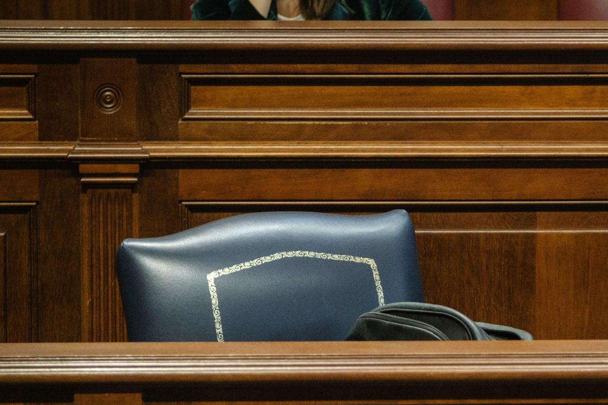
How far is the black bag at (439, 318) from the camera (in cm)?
728.0
